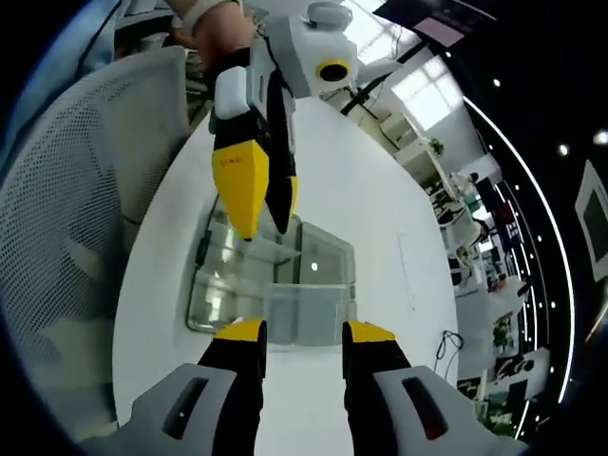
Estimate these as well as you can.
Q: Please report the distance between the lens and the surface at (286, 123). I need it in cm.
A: 16.1 cm
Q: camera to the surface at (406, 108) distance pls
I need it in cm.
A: 375.9 cm
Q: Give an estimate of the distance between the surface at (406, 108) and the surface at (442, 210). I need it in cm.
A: 260.4 cm
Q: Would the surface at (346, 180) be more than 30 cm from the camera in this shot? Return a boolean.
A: true
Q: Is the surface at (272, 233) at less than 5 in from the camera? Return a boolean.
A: false
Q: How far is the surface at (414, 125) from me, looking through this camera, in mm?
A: 4033 mm
